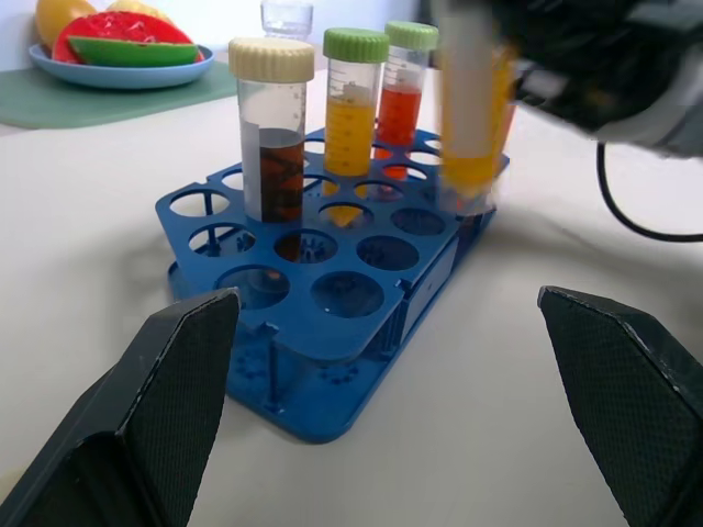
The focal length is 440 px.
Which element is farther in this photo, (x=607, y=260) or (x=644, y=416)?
(x=607, y=260)

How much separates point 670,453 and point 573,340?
0.029 metres

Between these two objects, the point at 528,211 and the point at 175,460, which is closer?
the point at 175,460

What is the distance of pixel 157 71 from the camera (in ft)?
1.555

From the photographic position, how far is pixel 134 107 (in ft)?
1.524

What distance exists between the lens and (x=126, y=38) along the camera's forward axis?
1.640 ft

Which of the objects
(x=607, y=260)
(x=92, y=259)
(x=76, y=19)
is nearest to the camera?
(x=92, y=259)

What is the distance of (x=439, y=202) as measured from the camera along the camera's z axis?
0.230 m

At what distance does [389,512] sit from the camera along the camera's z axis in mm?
144

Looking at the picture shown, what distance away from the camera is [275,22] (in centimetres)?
70.0

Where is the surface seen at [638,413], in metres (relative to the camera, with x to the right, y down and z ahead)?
(0.045, 0.023, 0.068)

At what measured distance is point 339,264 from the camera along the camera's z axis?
181mm

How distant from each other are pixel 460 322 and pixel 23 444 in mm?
191

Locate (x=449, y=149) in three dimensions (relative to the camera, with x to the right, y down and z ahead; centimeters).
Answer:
(4.4, -5.3, 19.7)

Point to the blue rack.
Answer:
(363, 298)

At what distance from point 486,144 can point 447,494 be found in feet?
0.463

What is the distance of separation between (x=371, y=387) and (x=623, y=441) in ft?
0.388

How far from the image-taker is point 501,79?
0.172 m
